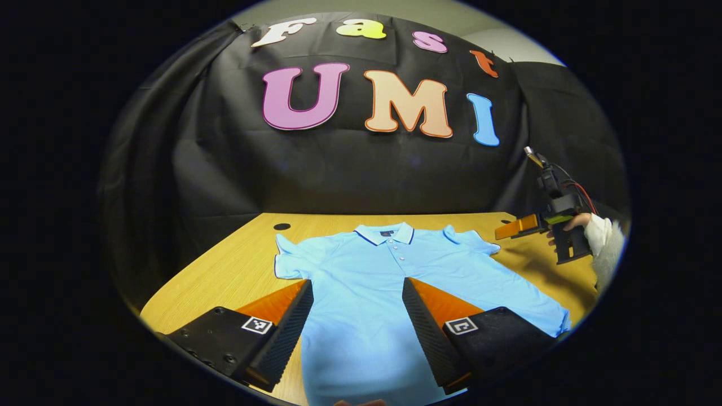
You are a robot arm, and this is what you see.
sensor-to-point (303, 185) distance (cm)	59.7
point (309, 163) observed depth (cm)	57.5
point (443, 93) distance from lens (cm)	50.9
